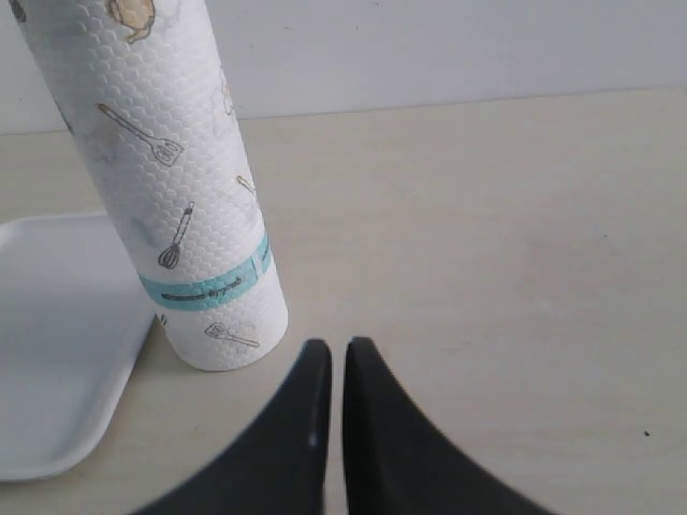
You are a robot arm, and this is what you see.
quick q: the point at [35, 462] under 700 mm from the cam?
a: No b: Yes
b: Yes
Based on this photo, what's the distance between the point at [406, 68] and the point at [378, 392]?
a: 376 mm b: 238 mm c: 940 mm d: 595 mm
d: 595 mm
Give an estimate of the distance between the point at [559, 302] and the point at [204, 30].
a: 516 mm b: 282 mm c: 946 mm d: 154 mm
b: 282 mm
